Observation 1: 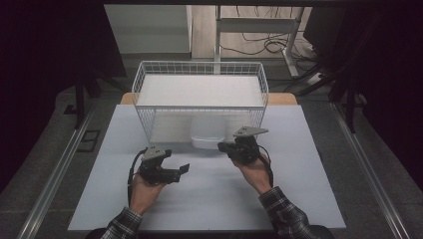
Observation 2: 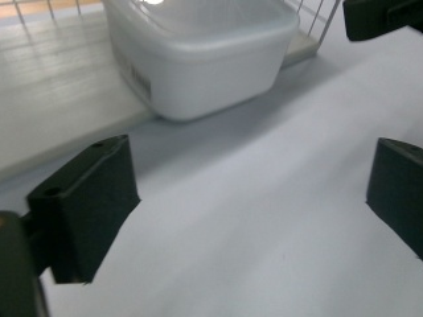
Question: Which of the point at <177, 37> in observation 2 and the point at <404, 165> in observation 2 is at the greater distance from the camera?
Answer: point at <177, 37> in observation 2

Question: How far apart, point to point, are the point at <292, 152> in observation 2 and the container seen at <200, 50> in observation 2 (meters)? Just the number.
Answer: 0.113

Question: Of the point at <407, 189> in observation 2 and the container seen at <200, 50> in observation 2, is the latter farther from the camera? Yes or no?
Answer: yes

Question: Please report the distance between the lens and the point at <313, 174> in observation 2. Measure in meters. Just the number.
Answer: 0.218

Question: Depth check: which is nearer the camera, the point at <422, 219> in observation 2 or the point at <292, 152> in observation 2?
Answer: point at <422, 219> in observation 2

